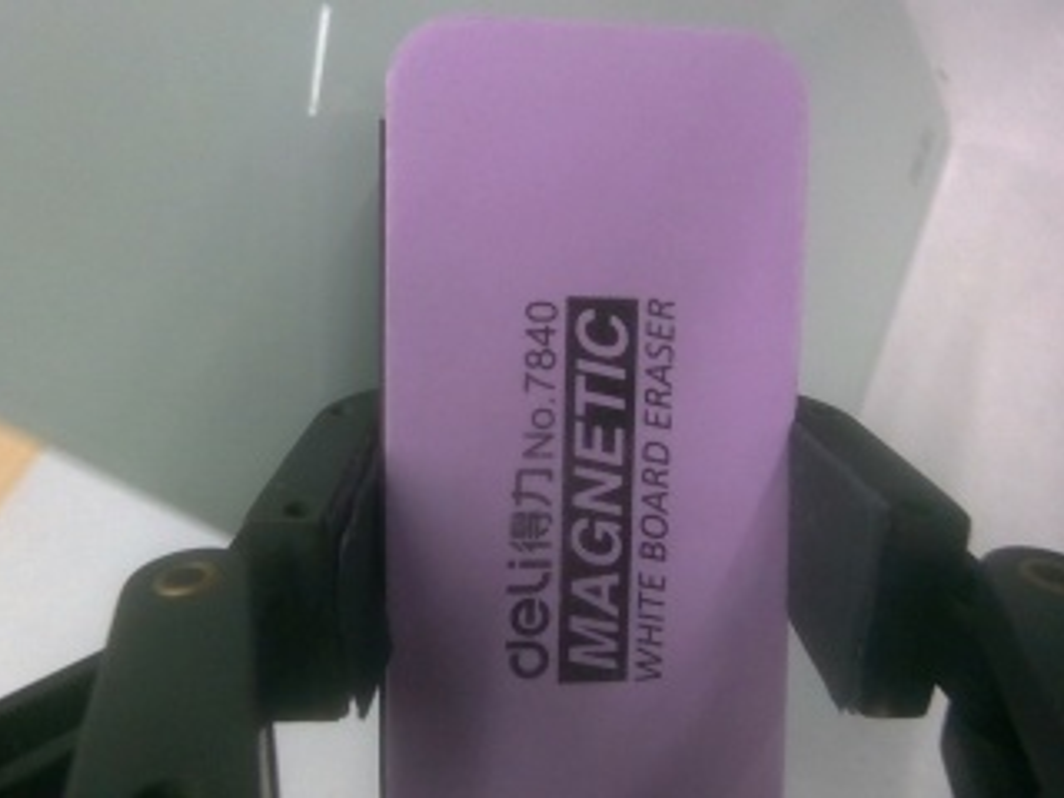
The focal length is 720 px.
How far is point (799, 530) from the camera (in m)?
0.085
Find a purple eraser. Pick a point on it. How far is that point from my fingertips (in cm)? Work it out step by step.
Where the fingertips would meet: at (571, 440), depth ≈ 11.2 cm
Purple eraser: at (590, 357), depth ≈ 8.4 cm
Ahead = object depth - fingertip depth = 8.4 - 11.2 = -2.8 cm
Right of the fingertips ≈ 0.0 cm
Down from the fingertips ≈ -1.1 cm
Distance = √(ahead² + right² + down²) = √((-2.8)² + 0.0² + (-1.1)²) = 3.0 cm
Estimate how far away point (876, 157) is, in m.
0.200
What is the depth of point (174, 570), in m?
0.068
